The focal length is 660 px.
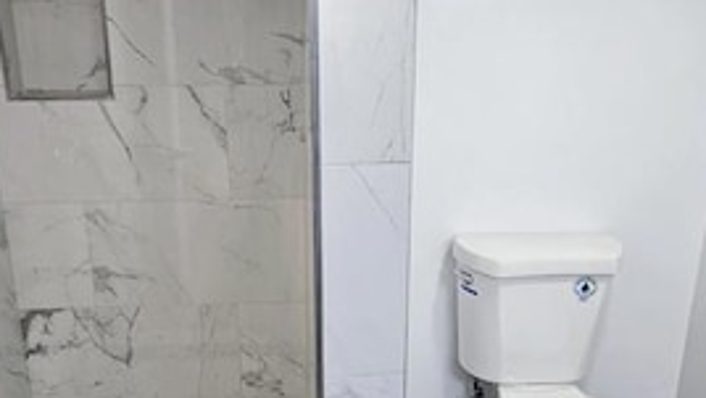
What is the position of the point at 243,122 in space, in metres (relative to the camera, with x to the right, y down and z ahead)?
(-0.30, -0.21, 1.83)

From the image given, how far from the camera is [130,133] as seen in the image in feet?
5.91

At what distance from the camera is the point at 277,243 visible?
6.28 ft

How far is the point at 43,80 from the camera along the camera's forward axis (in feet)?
5.83

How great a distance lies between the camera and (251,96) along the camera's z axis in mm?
1816

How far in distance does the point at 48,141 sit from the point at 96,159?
0.42 feet

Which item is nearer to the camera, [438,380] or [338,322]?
[338,322]

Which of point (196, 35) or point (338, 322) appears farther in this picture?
point (196, 35)

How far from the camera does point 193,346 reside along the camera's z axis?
6.44 ft

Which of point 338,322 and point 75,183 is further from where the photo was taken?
point 75,183

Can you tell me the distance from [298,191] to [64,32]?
75cm

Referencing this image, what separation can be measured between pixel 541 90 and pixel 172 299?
1.20 meters

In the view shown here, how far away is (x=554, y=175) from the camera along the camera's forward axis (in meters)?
1.89

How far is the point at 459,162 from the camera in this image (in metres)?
1.86

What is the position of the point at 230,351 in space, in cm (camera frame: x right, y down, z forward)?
(-37, 46, 198)

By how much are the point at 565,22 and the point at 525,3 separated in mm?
120

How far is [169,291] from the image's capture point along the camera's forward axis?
192cm

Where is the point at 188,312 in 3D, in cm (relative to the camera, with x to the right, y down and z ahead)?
(-49, 34, 194)

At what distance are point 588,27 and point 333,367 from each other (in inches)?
47.6

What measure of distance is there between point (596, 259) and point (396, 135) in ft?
3.13

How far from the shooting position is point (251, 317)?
1.96 metres
